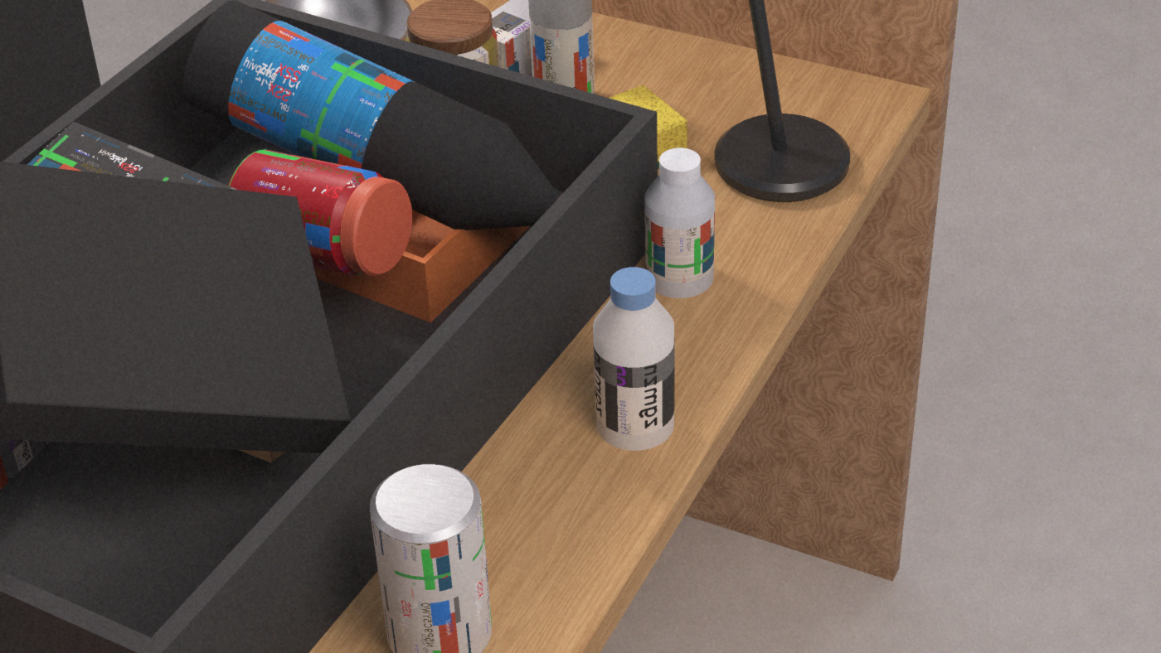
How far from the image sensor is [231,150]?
1.682 m

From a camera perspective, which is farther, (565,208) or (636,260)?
(636,260)

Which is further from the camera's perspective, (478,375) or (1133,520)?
(1133,520)

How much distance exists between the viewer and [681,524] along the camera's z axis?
86.22 inches

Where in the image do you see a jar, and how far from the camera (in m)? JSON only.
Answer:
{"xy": [337, 209], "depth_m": 1.395}

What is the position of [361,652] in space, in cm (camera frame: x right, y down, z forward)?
(-13.7, 20.5, 125.9)

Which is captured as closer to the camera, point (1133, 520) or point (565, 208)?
point (565, 208)

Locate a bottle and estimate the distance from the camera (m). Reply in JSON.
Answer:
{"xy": [680, 226], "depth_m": 1.475}

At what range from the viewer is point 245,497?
1.364 metres

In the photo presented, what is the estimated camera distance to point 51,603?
1137mm

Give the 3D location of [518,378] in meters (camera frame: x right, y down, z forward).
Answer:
(-0.044, 0.037, 1.420)

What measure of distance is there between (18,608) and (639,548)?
40.0 cm

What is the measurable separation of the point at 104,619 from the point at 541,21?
2.322 feet

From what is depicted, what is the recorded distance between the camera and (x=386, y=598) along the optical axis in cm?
121.9

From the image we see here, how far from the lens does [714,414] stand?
1.418 meters

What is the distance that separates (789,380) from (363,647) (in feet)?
2.741

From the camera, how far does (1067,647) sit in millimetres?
2041

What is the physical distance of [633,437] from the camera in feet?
4.541

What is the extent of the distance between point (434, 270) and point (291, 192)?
12.8 cm
